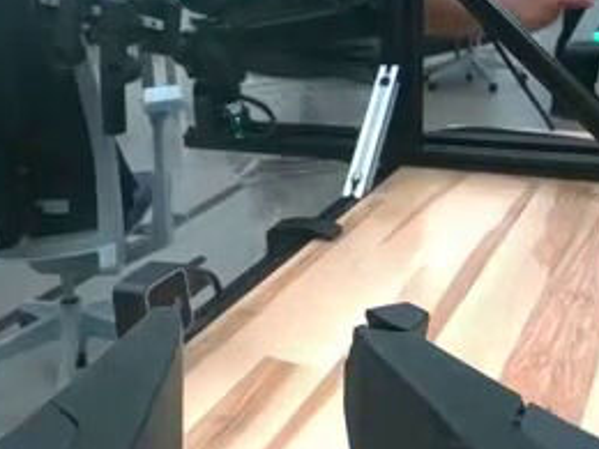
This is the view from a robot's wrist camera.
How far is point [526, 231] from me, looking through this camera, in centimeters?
approximately 64.3 centimeters
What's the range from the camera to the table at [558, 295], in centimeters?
approximately 53.9 centimeters
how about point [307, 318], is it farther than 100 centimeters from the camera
no
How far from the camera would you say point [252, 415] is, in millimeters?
approximately 415 millimeters
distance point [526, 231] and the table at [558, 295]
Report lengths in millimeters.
approximately 113 millimeters
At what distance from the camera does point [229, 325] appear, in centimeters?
approximately 51.1 centimeters
